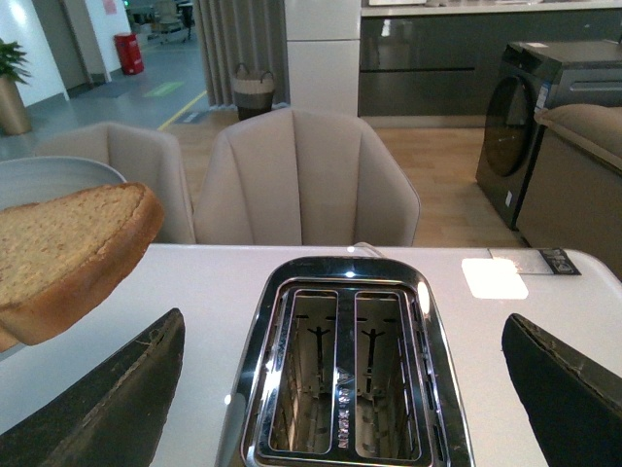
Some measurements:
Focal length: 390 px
Measured from the camera, pixel (248,375) is 27.5 cm away.
Pixel (82,449) is at a depth of 6.2 cm.
Pixel (176,430) lies at a distance from pixel (84,247) of about 33.1 cm.
A string stretched from pixel (552,453) to pixel (254,380) would measure 21.5 cm.
Looking at pixel (254,380) and pixel (84,247), the one further back is pixel (254,380).
From where the picture was taken, pixel (552,453) is about 8.3 cm away.
